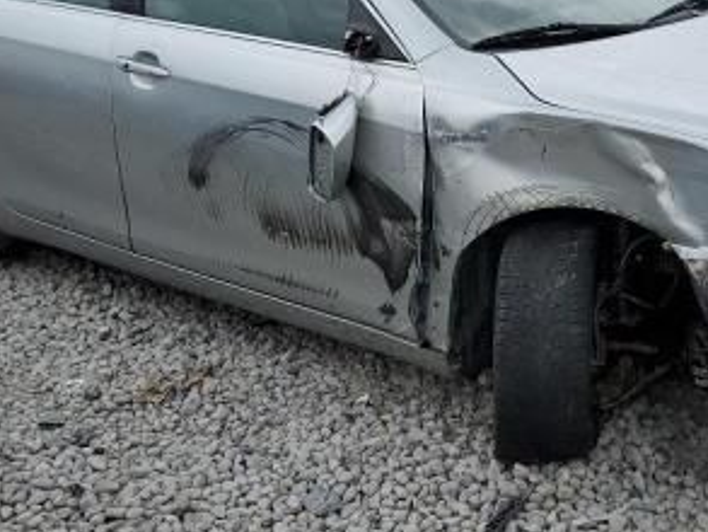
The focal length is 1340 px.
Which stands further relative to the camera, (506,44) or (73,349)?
(73,349)

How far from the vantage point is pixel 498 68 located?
3.24 metres

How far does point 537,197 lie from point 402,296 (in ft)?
1.68

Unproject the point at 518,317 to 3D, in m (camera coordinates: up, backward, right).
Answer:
(-0.12, -3.16, 0.39)

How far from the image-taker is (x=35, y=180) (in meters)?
4.47

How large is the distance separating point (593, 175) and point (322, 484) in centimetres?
107

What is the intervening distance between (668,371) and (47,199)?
6.90ft

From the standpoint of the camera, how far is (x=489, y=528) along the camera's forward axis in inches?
126

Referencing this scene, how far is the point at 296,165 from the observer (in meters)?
3.56

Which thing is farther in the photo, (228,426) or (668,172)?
(228,426)

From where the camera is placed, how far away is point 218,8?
384 cm

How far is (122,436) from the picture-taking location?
380cm

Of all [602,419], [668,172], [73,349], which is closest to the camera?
[668,172]

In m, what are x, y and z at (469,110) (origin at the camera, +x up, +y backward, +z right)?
(0.37, -3.20, 0.28)

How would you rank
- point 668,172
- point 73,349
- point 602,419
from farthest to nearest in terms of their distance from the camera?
point 73,349 → point 602,419 → point 668,172

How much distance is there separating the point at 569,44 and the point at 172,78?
116cm

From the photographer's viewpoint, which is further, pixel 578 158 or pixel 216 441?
pixel 216 441

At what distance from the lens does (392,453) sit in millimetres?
3581

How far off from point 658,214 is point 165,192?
1.61 m

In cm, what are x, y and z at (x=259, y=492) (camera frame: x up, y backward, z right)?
(-56, -345, -23)

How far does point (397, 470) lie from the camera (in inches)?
138

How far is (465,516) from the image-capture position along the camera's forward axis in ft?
10.7

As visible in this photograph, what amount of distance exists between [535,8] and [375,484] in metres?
1.31
